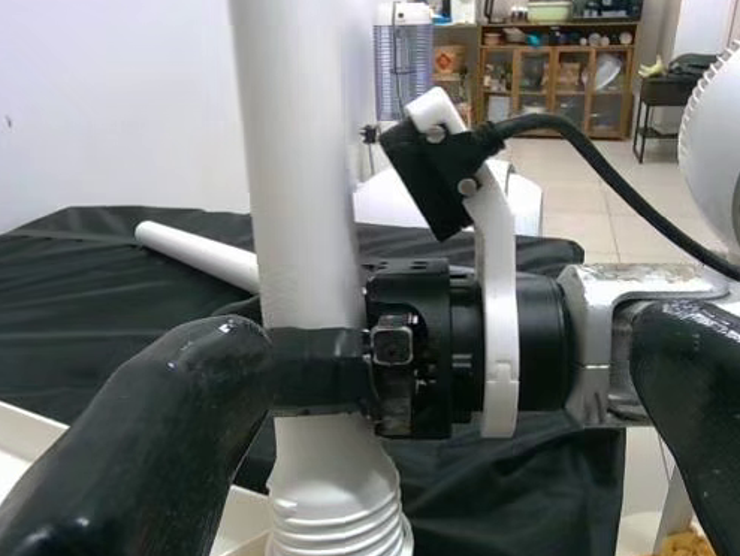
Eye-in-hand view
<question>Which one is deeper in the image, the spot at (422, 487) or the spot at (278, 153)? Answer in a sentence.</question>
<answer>The spot at (422, 487) is the farther one.</answer>
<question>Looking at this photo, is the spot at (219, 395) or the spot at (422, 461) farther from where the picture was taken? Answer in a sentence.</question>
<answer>The spot at (422, 461) is further away.</answer>
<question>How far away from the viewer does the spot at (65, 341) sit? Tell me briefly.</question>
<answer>16.7 inches.</answer>
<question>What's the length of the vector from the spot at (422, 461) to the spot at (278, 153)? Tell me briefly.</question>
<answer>Approximately 7.0 inches.</answer>
